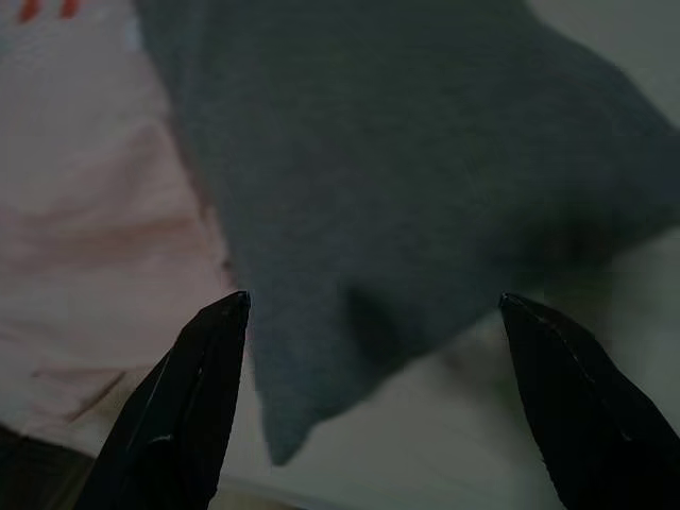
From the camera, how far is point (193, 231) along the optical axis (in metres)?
0.313

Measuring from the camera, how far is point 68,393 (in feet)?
1.202

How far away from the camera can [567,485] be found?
0.080 meters

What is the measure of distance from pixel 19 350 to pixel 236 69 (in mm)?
325

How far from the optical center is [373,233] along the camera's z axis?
0.181m

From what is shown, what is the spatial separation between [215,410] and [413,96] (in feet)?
0.549

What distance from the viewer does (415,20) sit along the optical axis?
0.742ft

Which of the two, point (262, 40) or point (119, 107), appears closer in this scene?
point (262, 40)

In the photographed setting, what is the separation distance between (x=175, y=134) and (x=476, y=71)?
0.205 meters

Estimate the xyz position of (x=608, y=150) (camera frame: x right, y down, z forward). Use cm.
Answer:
(12.8, -4.7, 20.4)

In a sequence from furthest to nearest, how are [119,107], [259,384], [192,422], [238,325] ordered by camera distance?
[119,107]
[259,384]
[238,325]
[192,422]

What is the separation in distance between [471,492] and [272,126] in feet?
0.739

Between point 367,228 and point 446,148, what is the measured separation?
5.2cm

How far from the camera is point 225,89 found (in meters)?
0.216

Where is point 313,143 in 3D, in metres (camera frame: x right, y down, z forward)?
(-0.012, -0.048, 0.196)

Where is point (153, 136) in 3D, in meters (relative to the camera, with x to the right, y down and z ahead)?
(-0.132, -0.081, 0.304)

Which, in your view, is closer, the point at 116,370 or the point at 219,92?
the point at 219,92

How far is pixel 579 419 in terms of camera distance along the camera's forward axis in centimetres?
7.7

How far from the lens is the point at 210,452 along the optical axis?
8.0cm

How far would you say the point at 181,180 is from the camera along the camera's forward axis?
0.300 m

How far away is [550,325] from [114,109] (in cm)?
34.2

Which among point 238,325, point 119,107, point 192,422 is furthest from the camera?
point 119,107

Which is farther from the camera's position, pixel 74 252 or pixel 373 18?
pixel 74 252
